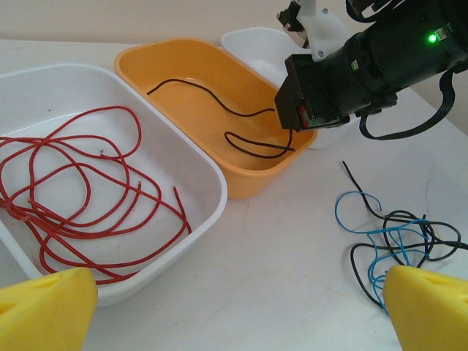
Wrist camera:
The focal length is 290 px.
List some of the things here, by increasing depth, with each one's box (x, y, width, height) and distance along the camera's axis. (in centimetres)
1. red wire: [0, 106, 192, 178]; 24.2 cm
2. white plastic bin: [0, 64, 227, 242]; 30.5 cm
3. black wire: [342, 161, 126, 147]; 35.0 cm
4. blue wire: [335, 191, 94, 123]; 36.4 cm
5. orange plastic bin: [115, 39, 202, 160]; 40.9 cm
6. white plastic bin: [222, 27, 135, 122]; 53.4 cm

